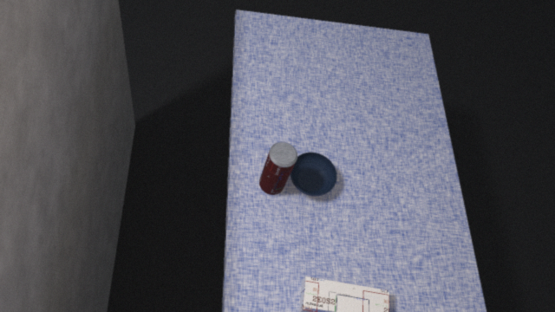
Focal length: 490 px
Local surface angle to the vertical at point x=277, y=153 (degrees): 89
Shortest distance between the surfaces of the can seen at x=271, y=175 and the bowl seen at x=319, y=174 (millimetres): 7
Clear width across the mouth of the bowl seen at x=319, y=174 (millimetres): 96
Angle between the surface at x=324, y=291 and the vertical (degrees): 90
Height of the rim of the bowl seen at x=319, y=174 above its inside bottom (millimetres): 32
